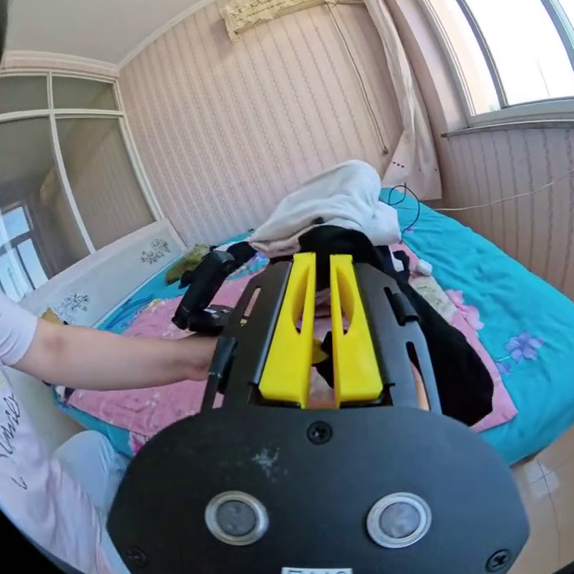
1. What distance separates the spot at pixel (298, 213) from the camera? (in cm)
54cm.
2. Depth of the teal sheet at (514, 311) from the viewer? (in cm)
36cm.
3. Tell me the distance from the camera to the spot at pixel (307, 100). (in cm)
162cm.
4. Could you tell me how far apart the spot at pixel (456, 141) and the spot at pixel (409, 105) really are? (in cm)
49cm.
5. Nearer to camera: the spot at pixel (142, 289), or the spot at pixel (456, 141)?
The spot at pixel (456, 141).
6. Could you tell me how far apart the teal sheet at (514, 311) and the spot at pixel (297, 128) really are? (in cm)
214cm.
7. is the spot at pixel (130, 249) more distant from the lens than the spot at pixel (409, 105)
Write 1 for yes and 0 for no.
1
8. Checking: how far is the spot at pixel (297, 128) from my camera right now? (in cm)
179cm.
